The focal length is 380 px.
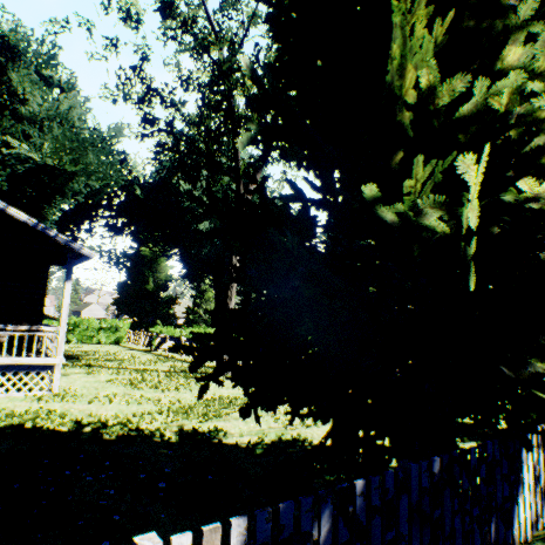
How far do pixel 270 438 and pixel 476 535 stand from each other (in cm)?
485

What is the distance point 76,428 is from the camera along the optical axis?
783 cm

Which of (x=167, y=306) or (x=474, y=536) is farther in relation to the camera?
(x=167, y=306)

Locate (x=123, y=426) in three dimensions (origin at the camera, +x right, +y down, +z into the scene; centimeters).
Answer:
(-347, 354, 843)

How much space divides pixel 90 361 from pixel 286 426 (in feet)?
48.6

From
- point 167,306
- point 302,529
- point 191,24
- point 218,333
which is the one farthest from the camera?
point 167,306

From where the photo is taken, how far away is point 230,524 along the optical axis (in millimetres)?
2282

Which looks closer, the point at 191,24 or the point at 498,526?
the point at 498,526

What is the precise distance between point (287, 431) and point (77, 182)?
2761cm

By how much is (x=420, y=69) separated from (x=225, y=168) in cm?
1780

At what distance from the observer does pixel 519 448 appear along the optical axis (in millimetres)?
5109

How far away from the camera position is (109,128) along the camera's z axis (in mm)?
49570

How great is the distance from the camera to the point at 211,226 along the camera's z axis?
130ft

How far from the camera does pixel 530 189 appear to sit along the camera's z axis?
293 cm

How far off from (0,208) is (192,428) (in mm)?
8300

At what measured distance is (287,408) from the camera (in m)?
11.6

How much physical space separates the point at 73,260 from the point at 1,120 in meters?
24.1

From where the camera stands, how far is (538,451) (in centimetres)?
544

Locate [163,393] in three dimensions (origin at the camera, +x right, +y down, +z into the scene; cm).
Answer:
(-379, 412, 1258)

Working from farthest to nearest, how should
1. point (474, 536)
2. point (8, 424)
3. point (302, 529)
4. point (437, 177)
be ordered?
point (8, 424), point (474, 536), point (437, 177), point (302, 529)

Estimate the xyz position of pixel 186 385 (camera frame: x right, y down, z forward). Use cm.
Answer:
(-341, 437, 1440)

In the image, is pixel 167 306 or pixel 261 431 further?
pixel 167 306

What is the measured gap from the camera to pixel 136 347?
1234 inches
